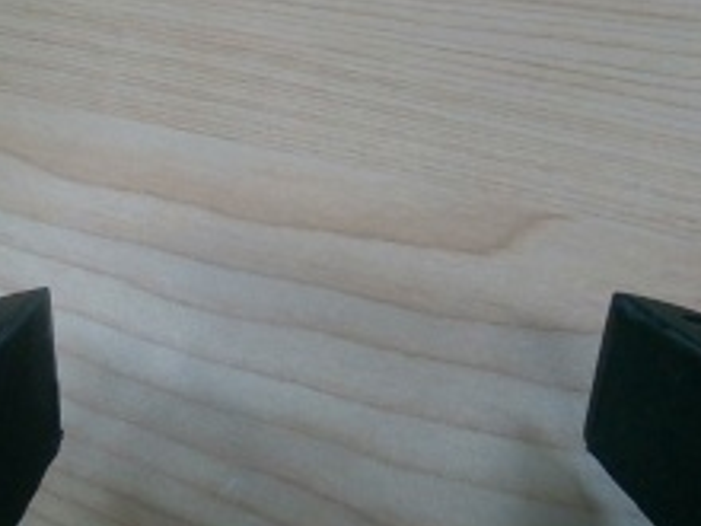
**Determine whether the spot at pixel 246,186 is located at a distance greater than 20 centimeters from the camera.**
Nope.

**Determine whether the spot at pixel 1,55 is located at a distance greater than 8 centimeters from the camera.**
Yep.

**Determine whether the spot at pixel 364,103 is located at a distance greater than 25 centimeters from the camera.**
Nope.

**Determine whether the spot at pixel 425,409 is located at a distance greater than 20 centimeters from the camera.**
Nope.

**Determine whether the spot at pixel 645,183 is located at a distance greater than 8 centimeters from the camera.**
Yep.

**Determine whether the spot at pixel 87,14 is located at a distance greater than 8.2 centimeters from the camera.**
Yep.

